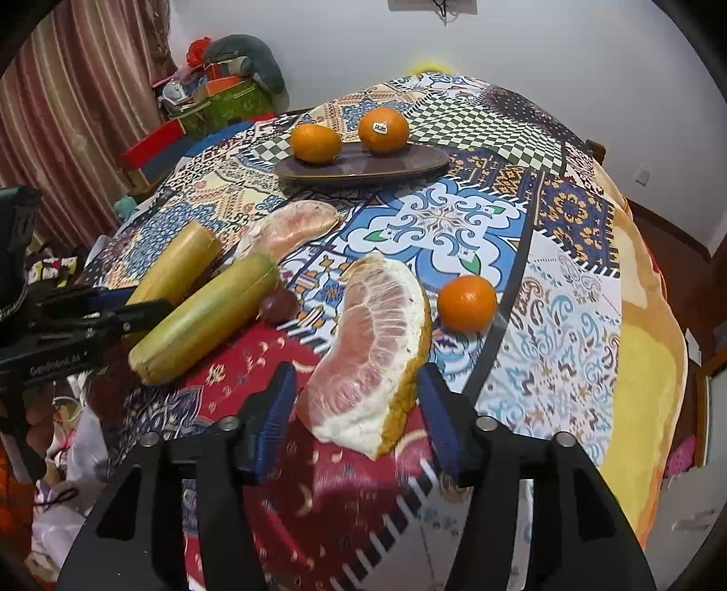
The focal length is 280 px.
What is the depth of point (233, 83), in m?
1.121
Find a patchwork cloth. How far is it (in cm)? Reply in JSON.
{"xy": [336, 520], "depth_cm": 9.1}
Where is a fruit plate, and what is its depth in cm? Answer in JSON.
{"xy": [354, 167], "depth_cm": 29.2}
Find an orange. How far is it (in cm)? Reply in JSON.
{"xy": [468, 300], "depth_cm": 13.4}
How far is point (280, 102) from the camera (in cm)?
141.4
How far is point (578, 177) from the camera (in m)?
0.262
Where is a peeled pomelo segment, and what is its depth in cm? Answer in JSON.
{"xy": [357, 398], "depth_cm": 11.5}
